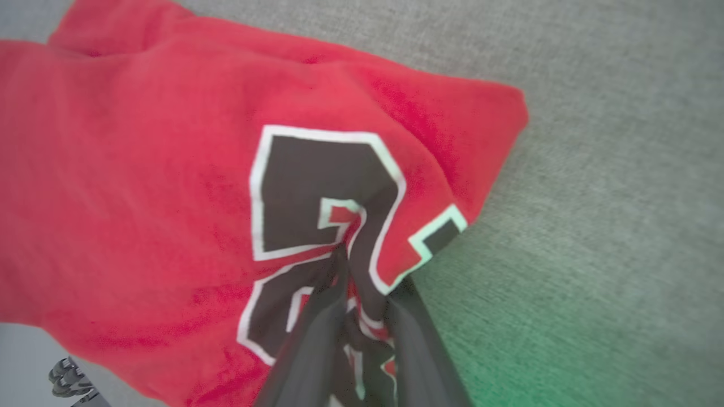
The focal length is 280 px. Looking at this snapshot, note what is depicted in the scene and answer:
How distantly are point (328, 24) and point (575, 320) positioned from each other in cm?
12.7

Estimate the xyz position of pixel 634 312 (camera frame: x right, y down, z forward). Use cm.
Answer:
(7.5, 3.0, 7.3)

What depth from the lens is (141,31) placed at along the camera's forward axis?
0.368 ft

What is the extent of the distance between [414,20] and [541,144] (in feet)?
0.197

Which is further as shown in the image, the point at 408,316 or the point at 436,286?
the point at 436,286

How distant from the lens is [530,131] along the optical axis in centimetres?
8.3

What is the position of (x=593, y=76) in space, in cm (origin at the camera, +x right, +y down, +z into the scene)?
(7.0, -3.8, 8.1)

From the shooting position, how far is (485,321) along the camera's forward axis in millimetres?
82

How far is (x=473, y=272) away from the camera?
84mm

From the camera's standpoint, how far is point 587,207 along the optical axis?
7.8 centimetres

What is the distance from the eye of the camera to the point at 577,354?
0.248 ft

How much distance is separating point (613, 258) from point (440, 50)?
0.081m

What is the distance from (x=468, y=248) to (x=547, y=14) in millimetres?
79

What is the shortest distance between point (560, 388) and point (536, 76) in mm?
92

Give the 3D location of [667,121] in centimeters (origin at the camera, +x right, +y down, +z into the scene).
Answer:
(8.7, -2.3, 7.5)

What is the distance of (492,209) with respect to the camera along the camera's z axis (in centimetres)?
8.4

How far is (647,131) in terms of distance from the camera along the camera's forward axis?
0.076 m

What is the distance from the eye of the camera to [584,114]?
80 mm

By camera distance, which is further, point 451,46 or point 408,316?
point 451,46
